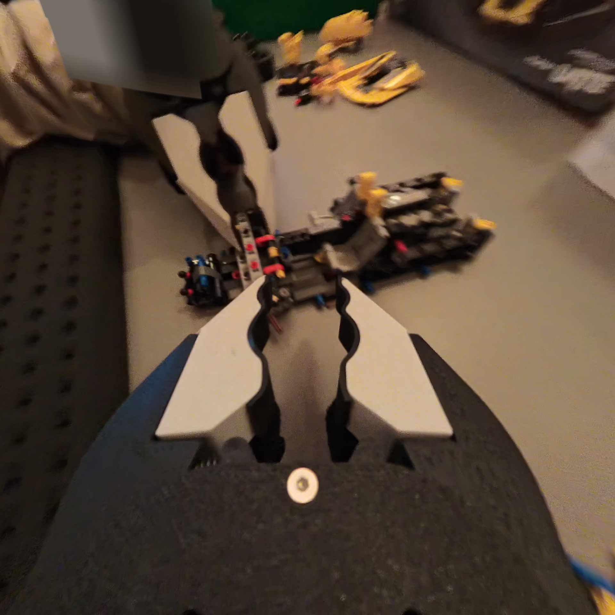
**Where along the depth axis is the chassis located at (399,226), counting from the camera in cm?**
approx. 17.5 cm

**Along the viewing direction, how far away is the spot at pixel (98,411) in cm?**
approx. 15.7 cm

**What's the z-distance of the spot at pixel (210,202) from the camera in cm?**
approx. 18.5 cm

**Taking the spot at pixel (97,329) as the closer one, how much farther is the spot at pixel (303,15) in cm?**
approx. 23.3 cm

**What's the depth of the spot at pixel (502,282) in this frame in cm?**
approx. 20.2 cm

